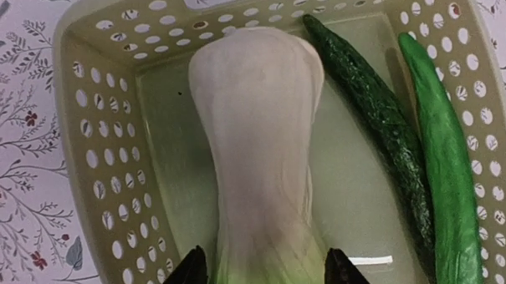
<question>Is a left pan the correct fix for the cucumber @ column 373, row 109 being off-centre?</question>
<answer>no</answer>
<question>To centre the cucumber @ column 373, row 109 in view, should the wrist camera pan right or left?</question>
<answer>right</answer>
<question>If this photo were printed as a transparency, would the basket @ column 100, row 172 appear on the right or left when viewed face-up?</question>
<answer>left</answer>
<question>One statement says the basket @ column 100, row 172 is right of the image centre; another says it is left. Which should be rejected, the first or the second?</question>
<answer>the first</answer>
